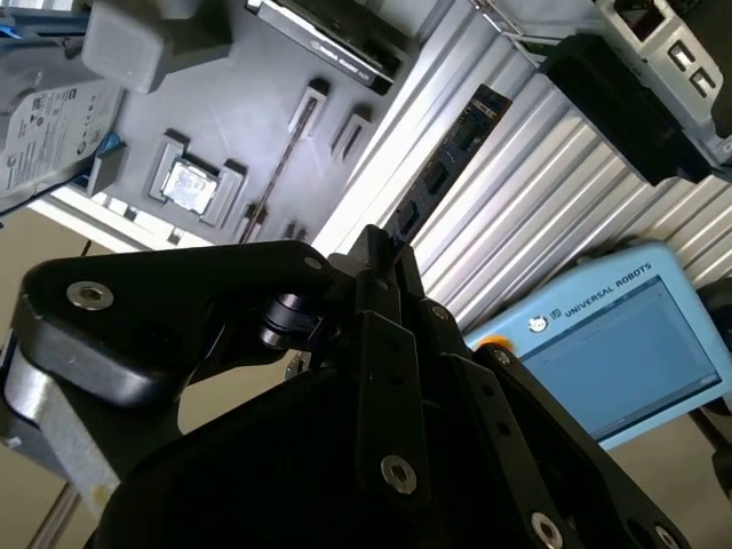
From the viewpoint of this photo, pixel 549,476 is 3.5 inches away.
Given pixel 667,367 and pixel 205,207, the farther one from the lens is pixel 667,367.
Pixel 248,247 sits 4.1 inches from the camera.
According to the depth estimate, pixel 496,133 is 13.8 inches from the camera.
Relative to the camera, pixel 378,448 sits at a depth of 2.6 inches.
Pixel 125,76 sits 7.7 inches from the camera.
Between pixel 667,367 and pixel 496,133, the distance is 11.5 inches.
